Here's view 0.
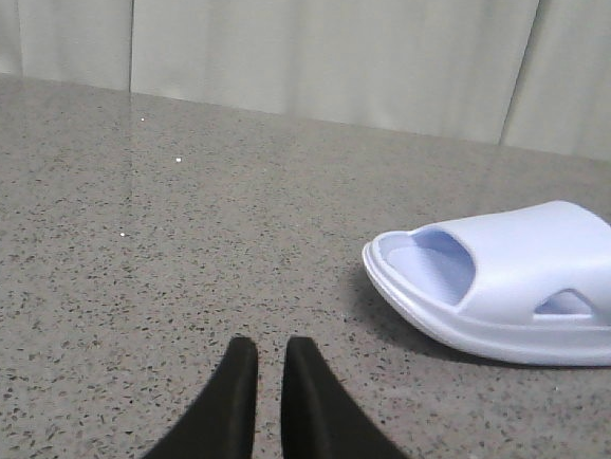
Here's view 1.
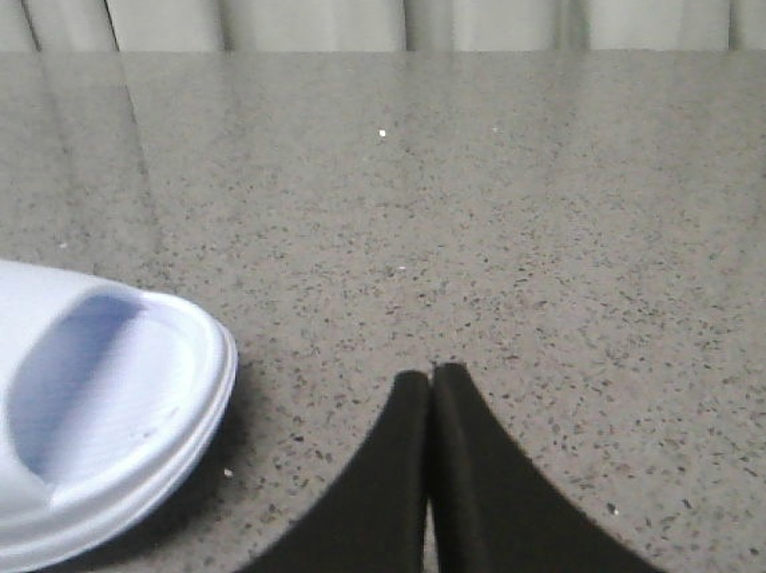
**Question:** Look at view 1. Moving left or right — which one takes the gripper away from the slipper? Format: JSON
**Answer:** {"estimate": "right"}

